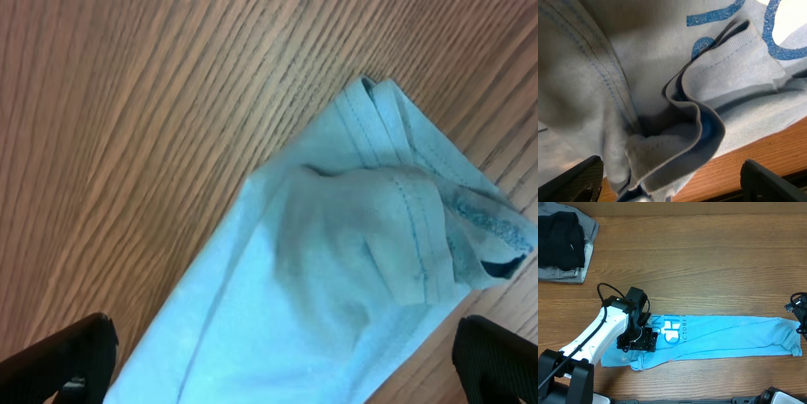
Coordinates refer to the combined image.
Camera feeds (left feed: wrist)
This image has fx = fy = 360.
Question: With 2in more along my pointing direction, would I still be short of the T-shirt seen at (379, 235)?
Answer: Yes.

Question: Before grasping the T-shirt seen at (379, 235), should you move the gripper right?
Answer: Yes.

